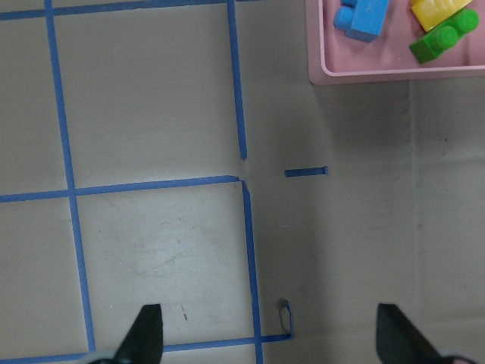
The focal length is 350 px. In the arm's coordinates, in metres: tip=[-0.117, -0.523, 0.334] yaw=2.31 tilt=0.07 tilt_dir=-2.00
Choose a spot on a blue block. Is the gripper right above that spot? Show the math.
Blue block: at (361, 18)
Where the gripper would land: (262, 212)
Gap right in the image ~ 0.131 m
Gap up in the image ~ 0.251 m
Image right, in the arm's axes = (cos(yaw), sin(yaw)) = (cos(2.31), sin(2.31)) = (-0.674, 0.739)
Image up, in the arm's axes = (-sin(yaw), cos(yaw)) = (-0.739, -0.674)
Move = gap right * image right + gap up * image up = 0.131 * (-0.674, 0.739) + 0.251 * (-0.739, -0.674) = (-0.274, -0.072) m
New position = tip + move = (-0.117, -0.523) + (-0.274, -0.072) = (-0.391, -0.595) m
Distance to move = sqrt((-0.274)**2 + (-0.072)**2) = 0.283 m
Lined up (within 0.02 m)? 0.283 >= 0.02, so no
